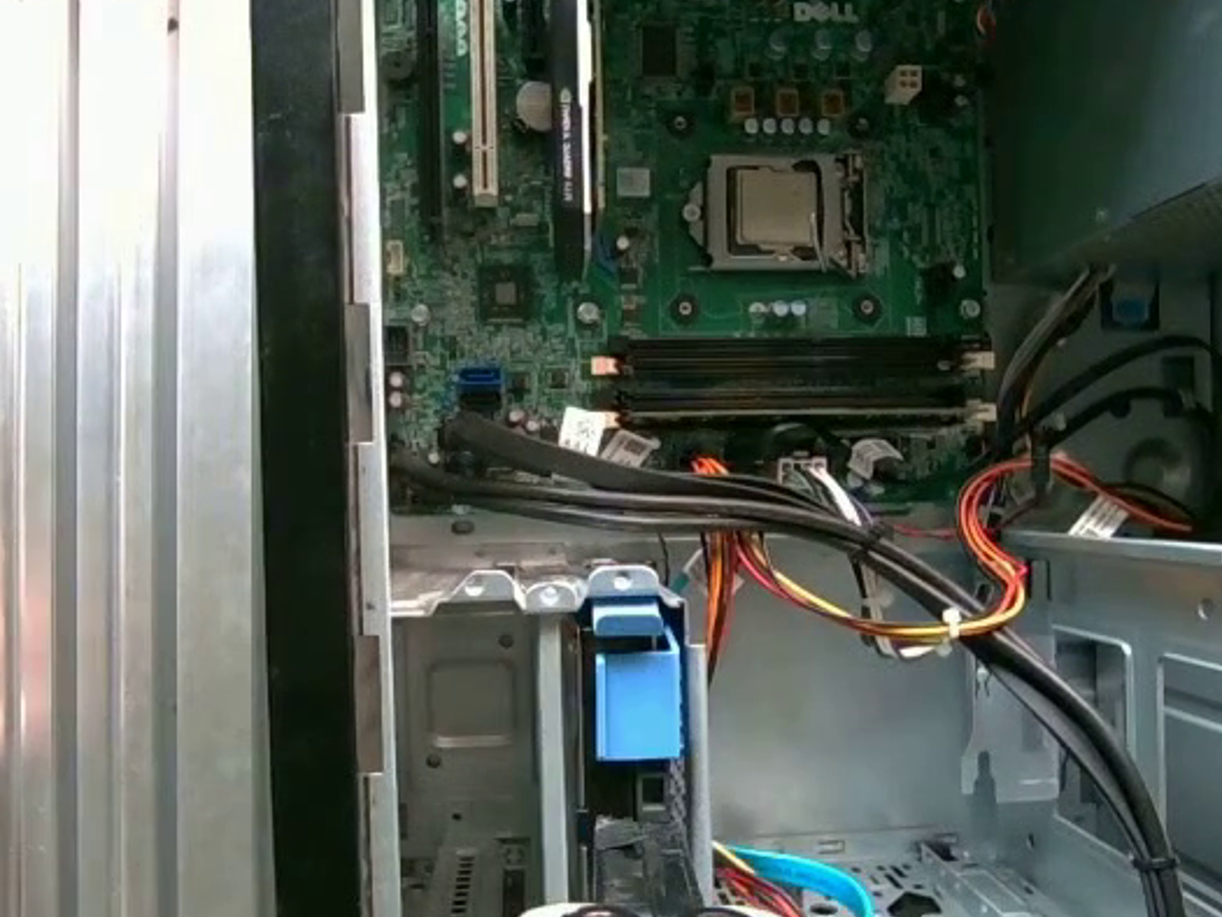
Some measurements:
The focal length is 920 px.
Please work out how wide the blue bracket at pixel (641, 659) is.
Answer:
approximately 2.1cm
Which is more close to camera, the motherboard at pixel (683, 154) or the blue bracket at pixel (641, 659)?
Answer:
the blue bracket
